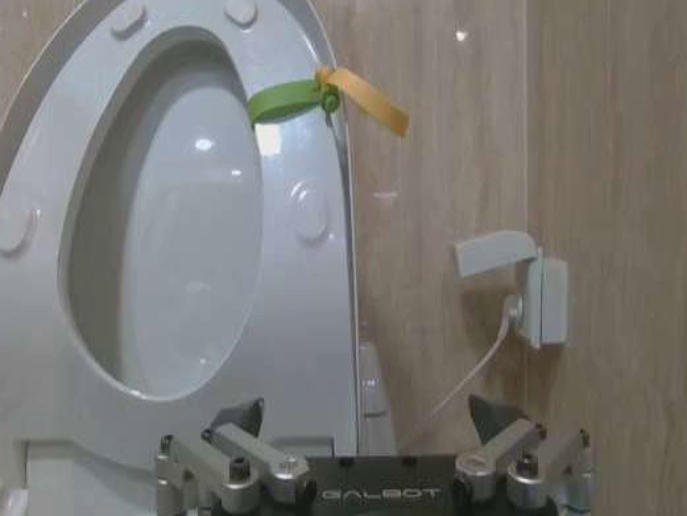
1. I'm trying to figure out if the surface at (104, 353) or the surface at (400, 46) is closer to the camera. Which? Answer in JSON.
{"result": "surface at (104, 353)"}
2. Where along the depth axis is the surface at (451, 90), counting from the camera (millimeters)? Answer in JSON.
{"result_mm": 766}
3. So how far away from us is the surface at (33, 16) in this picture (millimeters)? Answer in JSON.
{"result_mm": 801}
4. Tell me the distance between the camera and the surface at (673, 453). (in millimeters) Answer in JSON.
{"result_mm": 401}
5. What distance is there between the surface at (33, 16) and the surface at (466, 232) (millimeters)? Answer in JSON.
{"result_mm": 843}
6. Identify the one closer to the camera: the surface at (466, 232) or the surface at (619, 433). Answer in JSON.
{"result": "surface at (619, 433)"}
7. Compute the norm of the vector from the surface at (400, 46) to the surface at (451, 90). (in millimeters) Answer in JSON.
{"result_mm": 109}
